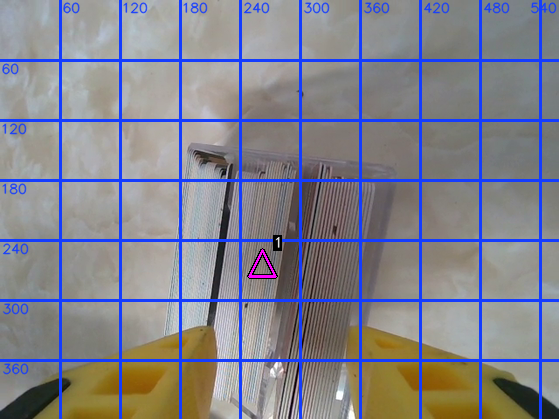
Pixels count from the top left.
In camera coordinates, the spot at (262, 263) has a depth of 11.7 cm.
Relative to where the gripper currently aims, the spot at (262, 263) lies 0.6 cm left and 0.6 cm up.
